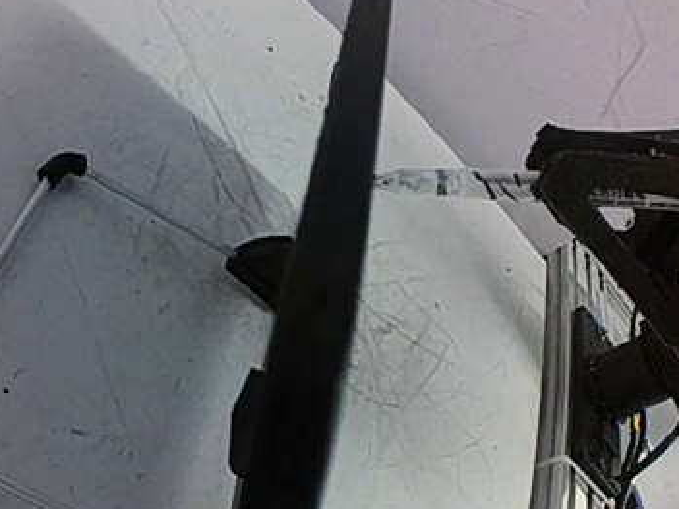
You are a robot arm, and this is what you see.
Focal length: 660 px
the surface at 155,138 depth value:
34.6 centimeters.
depth at the surface at 478,117:
64.8 centimeters.
the surface at 283,196 z-depth:
40.1 centimeters.
lens-to-surface at 49,122 distance:
29.6 centimeters.
camera-to-surface at 490,285 distance:
54.6 centimeters.
the surface at 204,411 distance from viewpoint:
27.6 centimeters.
estimated 3D distance, the surface at 204,411 to the surface at 478,117:
47.0 centimeters.
depth reading for the surface at 565,99:
61.5 centimeters.
